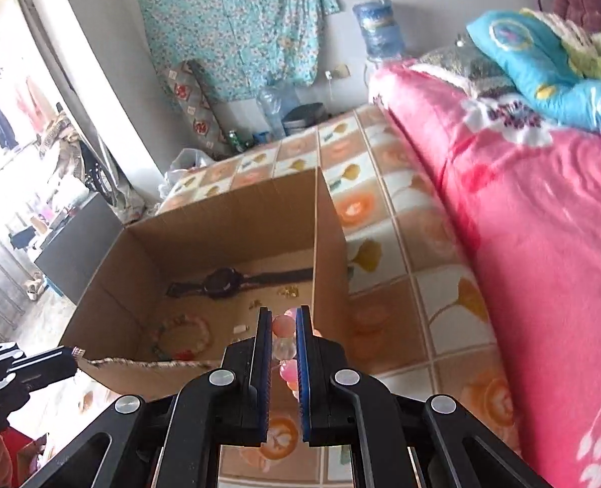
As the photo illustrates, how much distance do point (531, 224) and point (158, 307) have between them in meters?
0.479

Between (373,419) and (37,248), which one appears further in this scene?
(37,248)

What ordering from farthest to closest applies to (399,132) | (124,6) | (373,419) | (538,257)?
(124,6), (399,132), (538,257), (373,419)

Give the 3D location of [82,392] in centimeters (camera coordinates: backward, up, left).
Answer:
(-32.6, -21.7, 31.4)

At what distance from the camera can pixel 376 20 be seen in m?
1.433

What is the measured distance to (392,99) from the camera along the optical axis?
62.4cm

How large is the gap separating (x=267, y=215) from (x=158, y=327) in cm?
21.4

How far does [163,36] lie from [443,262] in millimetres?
2317

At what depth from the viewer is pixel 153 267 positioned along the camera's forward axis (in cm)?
42.6

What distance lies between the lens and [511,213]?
0.871 feet

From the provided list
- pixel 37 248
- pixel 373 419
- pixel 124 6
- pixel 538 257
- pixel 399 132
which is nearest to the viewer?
pixel 373 419

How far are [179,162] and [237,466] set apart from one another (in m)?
1.981

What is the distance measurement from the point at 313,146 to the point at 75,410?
64.2 centimetres

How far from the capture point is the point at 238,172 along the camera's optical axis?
66.3 cm

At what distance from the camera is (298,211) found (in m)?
0.361

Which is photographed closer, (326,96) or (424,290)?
(424,290)

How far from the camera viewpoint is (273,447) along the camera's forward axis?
0.223 metres

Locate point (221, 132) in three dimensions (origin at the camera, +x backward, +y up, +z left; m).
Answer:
(-2.089, 0.809, 0.566)

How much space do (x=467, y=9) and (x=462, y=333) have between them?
2.243 metres

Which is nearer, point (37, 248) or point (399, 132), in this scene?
point (399, 132)

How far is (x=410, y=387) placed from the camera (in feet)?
0.709

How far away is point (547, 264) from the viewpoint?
0.208 metres

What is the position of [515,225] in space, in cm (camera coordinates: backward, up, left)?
(-25.4, 1.8, -21.6)
